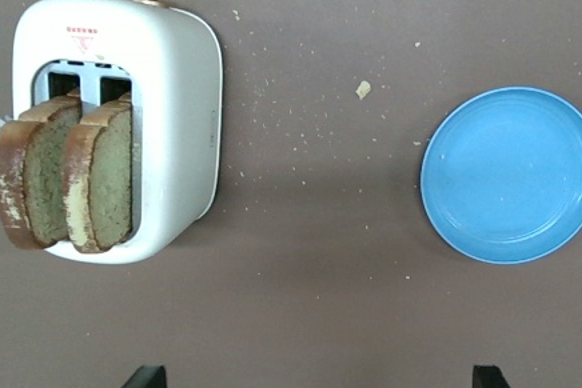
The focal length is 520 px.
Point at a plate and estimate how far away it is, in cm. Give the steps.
Position in the image: (511, 168)
Edges: (511, 87), (511, 263)
Apparent span = 263 - 87 = 176 px
Real span ≈ 19.9 cm
Depth = focal length * real span / apparent span = 520 * 19.9 / 176 = 58.8 cm
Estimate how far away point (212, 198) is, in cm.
57.5
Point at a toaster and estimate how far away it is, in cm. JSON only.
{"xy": [104, 46], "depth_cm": 39.8}
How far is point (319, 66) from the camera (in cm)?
55.9
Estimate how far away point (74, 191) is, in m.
0.347
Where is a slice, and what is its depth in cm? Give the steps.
Position in the image: (96, 170)
Edges: (97, 108), (97, 252)
Apparent span = 252 - 108 = 144 px
Real span ≈ 10.5 cm
Depth = focal length * real span / apparent span = 520 * 10.5 / 144 = 37.9 cm
